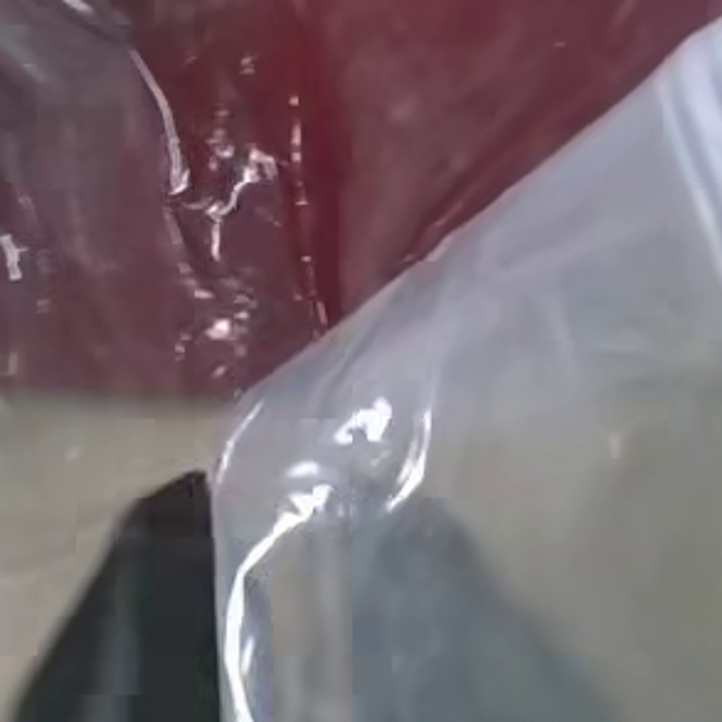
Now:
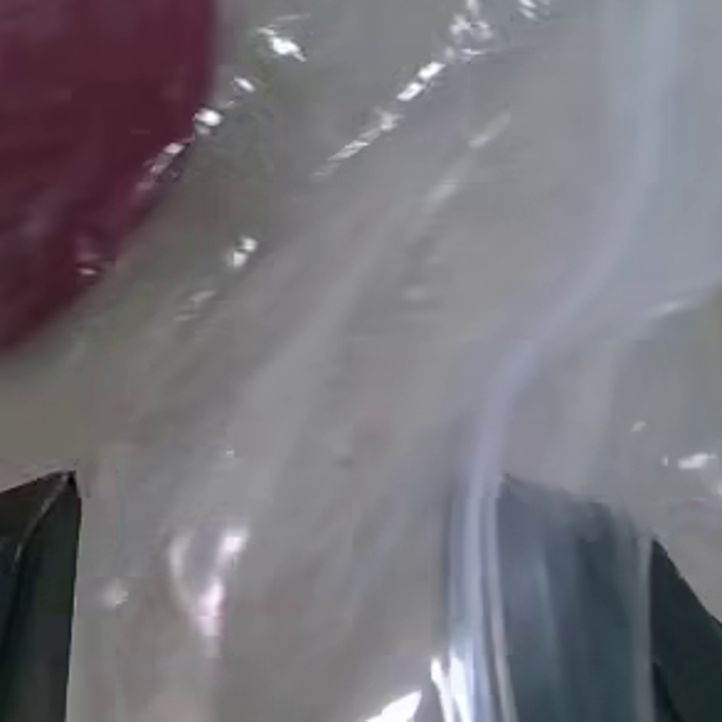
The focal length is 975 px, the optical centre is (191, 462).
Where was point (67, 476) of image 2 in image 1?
moved
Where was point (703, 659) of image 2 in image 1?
on the gripper
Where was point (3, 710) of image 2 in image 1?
on the gripper
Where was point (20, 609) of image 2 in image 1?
on the gripper
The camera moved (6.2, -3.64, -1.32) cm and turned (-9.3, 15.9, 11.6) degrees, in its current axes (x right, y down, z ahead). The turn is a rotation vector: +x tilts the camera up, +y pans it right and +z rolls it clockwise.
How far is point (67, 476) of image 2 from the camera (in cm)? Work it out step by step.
Same point in image 1: it moved, so can't triangulate
Estimated depth: about 9.8 cm
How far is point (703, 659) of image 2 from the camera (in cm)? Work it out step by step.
Same point in image 1: it moves with the camera, so can't triangulate
Estimated depth: about 7.3 cm
